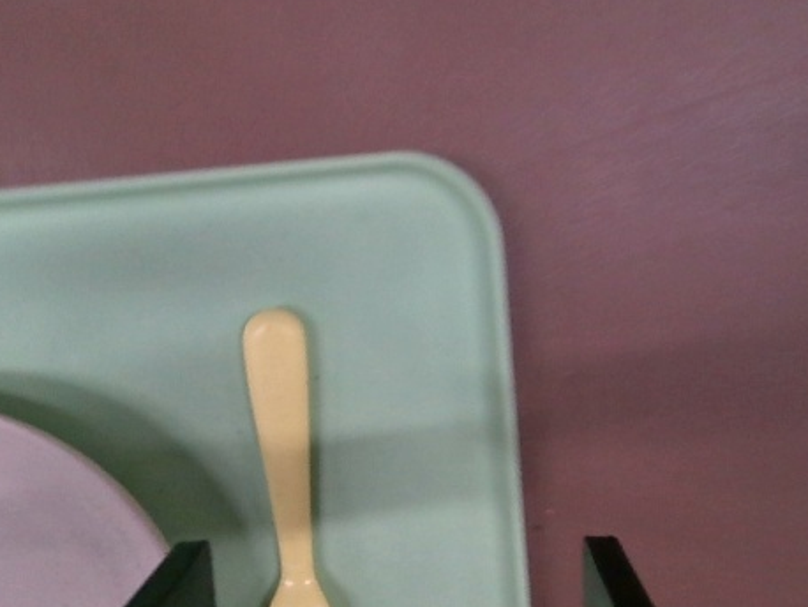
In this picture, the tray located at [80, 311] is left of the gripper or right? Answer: left
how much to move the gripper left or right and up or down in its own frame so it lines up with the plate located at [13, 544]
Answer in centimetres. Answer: left by 14.8cm; down by 3.9cm
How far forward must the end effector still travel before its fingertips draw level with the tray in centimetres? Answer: 8.5cm
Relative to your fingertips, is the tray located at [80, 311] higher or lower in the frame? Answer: higher
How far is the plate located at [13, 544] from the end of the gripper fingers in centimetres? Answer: 17.4cm
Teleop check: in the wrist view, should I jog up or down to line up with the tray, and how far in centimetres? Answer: up by 4.8cm
